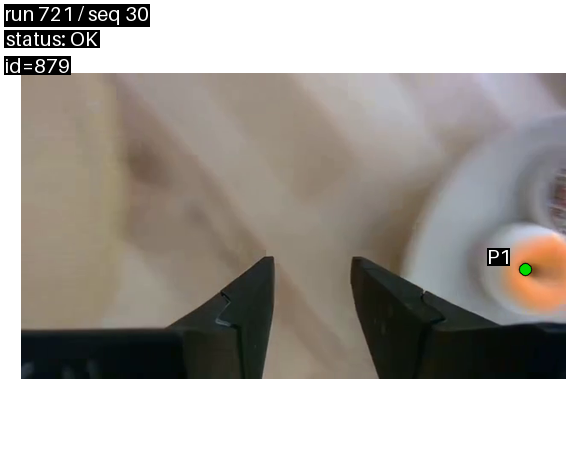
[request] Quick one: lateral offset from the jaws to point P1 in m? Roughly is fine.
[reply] Right by 0.11 m
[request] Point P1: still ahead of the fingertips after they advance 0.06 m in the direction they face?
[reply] No
